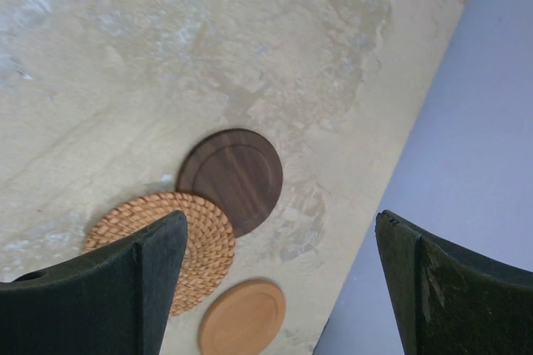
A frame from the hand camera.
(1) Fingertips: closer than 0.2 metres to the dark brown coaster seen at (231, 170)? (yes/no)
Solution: yes
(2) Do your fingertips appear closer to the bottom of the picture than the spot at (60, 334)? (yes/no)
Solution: no
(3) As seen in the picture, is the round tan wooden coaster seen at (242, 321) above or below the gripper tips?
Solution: below
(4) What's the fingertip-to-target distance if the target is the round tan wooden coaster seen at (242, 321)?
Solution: 19.1 centimetres
